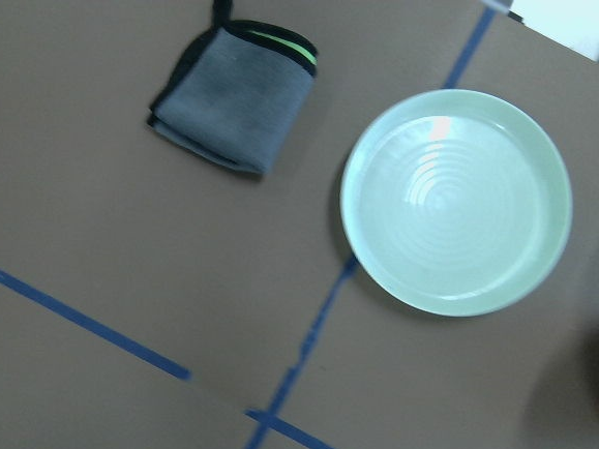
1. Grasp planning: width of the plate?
~189 mm
